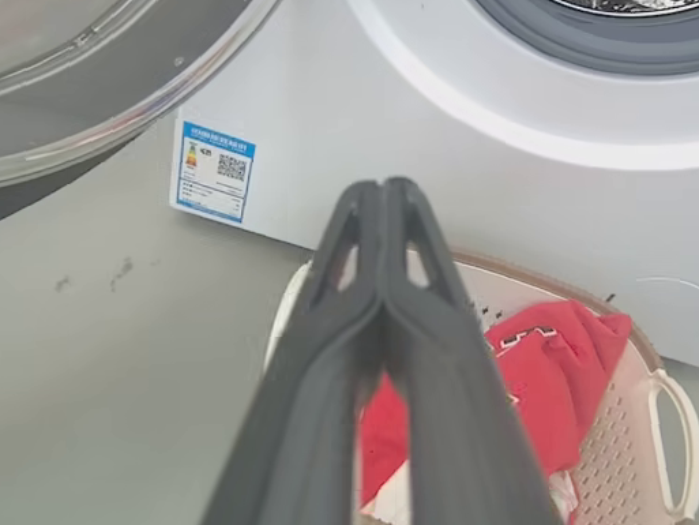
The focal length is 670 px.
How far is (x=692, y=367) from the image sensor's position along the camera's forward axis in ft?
2.431

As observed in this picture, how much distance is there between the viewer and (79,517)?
53.5 cm

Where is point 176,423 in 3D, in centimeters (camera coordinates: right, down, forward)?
(-14.2, 13.0, 59.2)

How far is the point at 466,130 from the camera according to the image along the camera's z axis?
543mm

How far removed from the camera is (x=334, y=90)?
1.786 feet

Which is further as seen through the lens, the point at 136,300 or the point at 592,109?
the point at 136,300

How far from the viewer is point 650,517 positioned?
481 millimetres

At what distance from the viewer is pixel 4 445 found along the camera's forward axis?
1.821 feet

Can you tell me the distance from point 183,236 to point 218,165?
0.109 m

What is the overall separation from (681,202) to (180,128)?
1.479 ft

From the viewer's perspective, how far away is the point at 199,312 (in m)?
0.662

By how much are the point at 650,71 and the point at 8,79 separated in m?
0.432

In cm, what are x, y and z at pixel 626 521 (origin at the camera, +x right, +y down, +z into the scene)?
(20.4, 19.1, 50.8)

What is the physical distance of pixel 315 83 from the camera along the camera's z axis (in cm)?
54.5

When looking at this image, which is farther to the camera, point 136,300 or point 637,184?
point 136,300

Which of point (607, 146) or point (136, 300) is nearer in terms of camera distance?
point (607, 146)

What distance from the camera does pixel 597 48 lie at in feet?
1.588

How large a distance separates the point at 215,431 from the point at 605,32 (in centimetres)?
45.3

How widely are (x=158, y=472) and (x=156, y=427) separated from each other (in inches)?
1.47

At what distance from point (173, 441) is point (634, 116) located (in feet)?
1.506

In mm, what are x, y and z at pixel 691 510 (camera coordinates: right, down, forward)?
(226, 165, 449)
